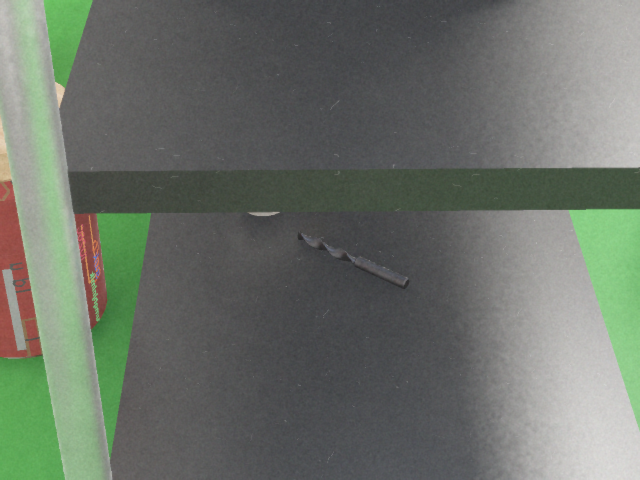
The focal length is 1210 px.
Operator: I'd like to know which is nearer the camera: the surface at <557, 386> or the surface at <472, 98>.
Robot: The surface at <472, 98>.
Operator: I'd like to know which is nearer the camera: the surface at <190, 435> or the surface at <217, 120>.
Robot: The surface at <217, 120>.
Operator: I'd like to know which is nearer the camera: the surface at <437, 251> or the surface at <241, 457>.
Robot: The surface at <241, 457>.
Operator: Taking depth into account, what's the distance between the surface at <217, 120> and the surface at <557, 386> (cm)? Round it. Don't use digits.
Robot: Nineteen centimetres.
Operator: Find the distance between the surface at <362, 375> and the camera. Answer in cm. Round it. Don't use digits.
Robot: Forty-six centimetres.
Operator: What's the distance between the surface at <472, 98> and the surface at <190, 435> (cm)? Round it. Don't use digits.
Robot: Seventeen centimetres.
